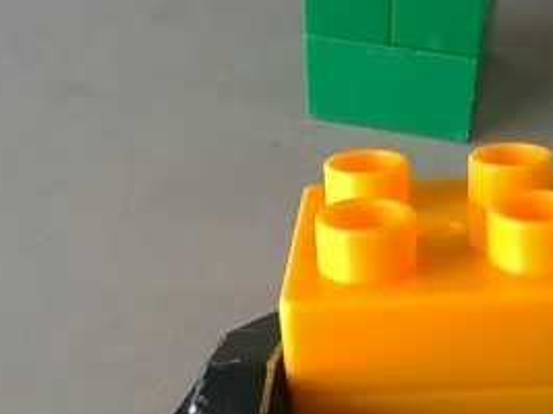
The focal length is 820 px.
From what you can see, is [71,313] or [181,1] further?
[181,1]

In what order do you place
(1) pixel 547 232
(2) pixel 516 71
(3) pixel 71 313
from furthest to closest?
(2) pixel 516 71, (3) pixel 71 313, (1) pixel 547 232

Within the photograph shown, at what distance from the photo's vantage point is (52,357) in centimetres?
12.1

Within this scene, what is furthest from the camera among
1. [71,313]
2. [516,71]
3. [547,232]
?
[516,71]

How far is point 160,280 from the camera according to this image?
129 mm

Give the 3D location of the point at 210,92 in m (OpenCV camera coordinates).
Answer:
(-0.012, -0.022, 0.163)

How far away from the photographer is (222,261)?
13.1cm

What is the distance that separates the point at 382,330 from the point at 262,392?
1.2cm

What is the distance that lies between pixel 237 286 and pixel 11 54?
8.4 centimetres

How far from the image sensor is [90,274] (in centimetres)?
13.2

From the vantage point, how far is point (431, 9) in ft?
0.454

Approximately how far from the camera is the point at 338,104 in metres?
0.154

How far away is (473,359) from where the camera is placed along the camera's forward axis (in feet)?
0.233

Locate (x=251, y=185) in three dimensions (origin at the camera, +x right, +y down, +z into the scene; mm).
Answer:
(-4, -4, 143)

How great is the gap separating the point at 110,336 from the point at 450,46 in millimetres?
74

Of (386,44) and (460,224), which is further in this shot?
(386,44)

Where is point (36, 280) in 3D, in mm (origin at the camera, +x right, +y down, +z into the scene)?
(-38, 12, 133)

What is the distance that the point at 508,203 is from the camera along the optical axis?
7.5 cm

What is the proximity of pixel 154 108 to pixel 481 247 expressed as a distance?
0.097 meters

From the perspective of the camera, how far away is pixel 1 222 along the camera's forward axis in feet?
0.469

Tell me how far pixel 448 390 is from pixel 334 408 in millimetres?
11
